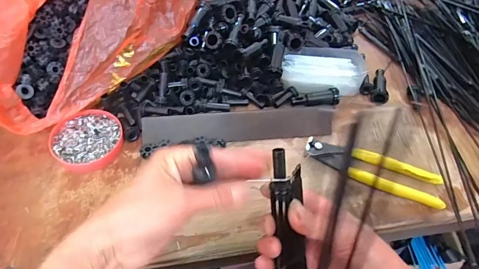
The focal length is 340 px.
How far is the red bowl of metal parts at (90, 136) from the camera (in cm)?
41.1
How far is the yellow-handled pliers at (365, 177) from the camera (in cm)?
41.4
